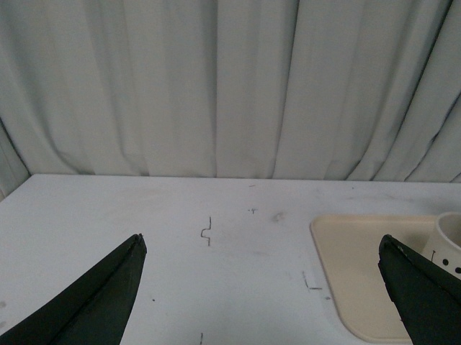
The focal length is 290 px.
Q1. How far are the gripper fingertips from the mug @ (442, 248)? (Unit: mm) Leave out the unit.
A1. 360

